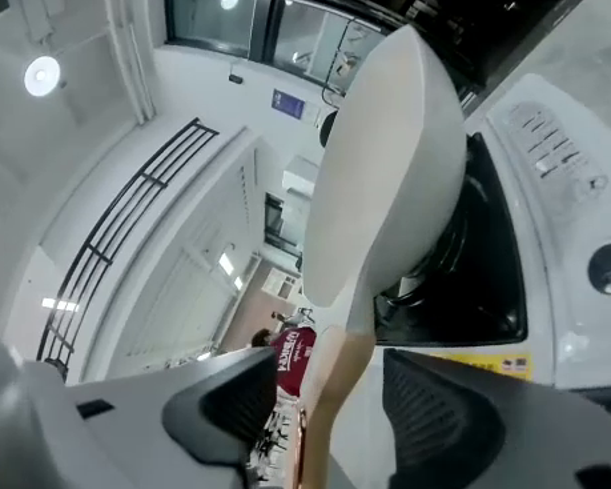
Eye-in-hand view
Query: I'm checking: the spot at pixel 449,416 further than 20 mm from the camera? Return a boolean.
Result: true
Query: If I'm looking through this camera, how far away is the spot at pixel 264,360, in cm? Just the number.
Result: 8.6
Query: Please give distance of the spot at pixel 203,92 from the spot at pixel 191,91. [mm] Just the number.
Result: 248
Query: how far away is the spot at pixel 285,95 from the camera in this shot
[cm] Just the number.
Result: 223.9
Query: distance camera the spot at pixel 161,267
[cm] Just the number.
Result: 255.7
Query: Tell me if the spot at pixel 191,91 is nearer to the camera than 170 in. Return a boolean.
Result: true
